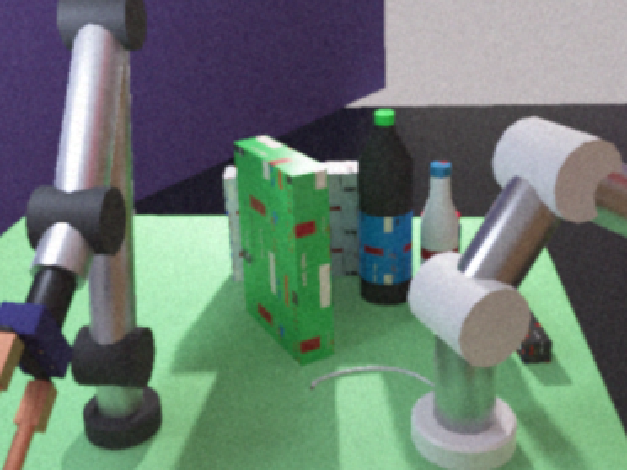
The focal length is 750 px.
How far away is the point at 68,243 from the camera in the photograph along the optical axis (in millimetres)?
752

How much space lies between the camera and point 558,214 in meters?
0.809

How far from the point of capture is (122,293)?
900 millimetres

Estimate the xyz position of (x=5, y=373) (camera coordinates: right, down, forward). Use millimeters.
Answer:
(-261, 117, 646)

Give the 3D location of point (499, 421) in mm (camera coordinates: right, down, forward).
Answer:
(218, 218, 909)

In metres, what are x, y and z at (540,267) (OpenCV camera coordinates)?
(0.397, 0.055, 1.340)

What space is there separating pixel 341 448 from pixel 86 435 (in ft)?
1.033

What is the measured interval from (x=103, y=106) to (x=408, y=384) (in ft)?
1.786

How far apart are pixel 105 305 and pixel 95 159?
194 mm

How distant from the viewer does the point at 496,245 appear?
2.701 ft

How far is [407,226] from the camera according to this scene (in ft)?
3.905

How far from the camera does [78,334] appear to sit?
0.917m

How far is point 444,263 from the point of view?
2.835 ft

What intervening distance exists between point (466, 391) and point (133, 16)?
0.573m

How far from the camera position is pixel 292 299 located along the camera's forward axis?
105.8 centimetres

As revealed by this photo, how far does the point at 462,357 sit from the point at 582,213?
0.204 metres

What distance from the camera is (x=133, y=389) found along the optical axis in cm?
93.8
